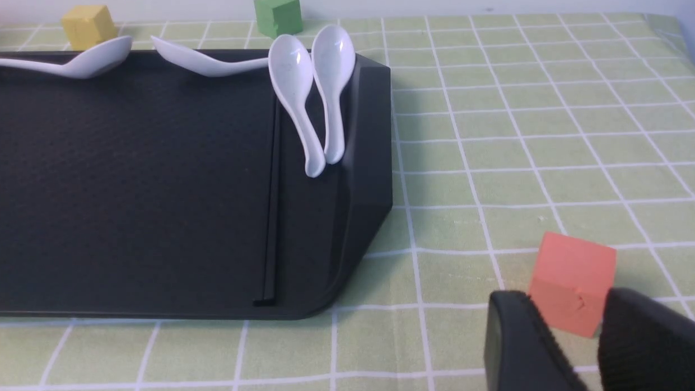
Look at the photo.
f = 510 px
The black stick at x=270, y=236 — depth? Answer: 313 millimetres.
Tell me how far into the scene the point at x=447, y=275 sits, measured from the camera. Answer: 289 millimetres.
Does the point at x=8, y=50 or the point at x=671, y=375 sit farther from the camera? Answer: The point at x=8, y=50.
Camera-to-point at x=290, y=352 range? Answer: 259 millimetres.
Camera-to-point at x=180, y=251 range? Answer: 308 millimetres.
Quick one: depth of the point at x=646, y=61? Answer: 447 millimetres.
